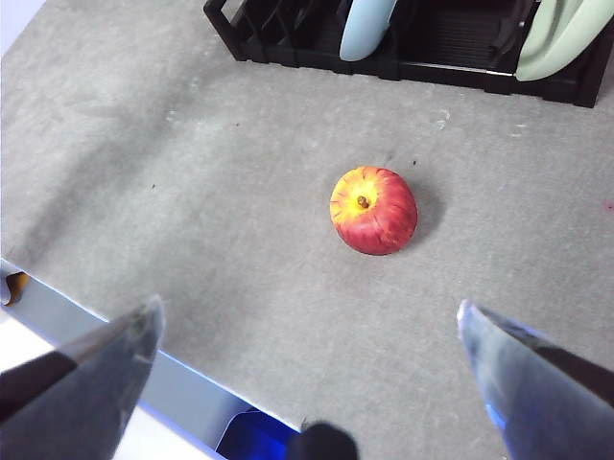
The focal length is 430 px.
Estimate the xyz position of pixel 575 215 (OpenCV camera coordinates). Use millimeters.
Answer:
(206, -11, 345)

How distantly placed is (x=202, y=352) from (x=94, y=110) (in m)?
0.403

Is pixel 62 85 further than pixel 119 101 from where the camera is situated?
Yes

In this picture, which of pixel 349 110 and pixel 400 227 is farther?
pixel 349 110

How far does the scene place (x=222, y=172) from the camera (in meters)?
0.483

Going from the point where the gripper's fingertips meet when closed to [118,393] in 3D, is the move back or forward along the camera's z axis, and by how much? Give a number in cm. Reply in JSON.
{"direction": "back", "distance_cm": 2.9}

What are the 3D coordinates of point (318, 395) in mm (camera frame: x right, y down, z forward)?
(3, 136, 354)

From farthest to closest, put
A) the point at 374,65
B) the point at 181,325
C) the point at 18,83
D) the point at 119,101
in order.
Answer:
the point at 18,83 → the point at 119,101 → the point at 374,65 → the point at 181,325

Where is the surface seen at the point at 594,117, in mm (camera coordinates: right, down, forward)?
(239, -95, 371)

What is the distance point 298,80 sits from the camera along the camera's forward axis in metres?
0.502

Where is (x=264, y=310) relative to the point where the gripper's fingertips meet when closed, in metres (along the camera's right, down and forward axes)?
(-0.046, 0.050, 0.266)

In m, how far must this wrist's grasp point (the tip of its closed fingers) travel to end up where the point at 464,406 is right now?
0.237

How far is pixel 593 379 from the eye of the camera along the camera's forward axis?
88 mm

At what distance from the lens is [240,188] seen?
18.33 inches

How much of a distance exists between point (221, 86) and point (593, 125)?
403mm

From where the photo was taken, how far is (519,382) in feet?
0.339

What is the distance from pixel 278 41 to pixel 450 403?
0.426 meters

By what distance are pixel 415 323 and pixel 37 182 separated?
0.529 metres

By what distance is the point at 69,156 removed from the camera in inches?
23.00

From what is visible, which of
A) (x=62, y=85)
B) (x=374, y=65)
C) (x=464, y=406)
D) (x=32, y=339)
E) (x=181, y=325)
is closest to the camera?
(x=464, y=406)

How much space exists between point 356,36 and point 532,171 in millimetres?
191

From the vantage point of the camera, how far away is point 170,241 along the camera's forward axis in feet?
1.535

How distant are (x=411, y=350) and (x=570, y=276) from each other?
5.20 inches

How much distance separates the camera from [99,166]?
556 mm

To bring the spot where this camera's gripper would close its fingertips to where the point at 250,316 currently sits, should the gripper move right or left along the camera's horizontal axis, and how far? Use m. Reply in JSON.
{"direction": "left", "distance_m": 0.059}

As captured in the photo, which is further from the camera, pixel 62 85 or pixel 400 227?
pixel 62 85

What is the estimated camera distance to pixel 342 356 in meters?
0.360
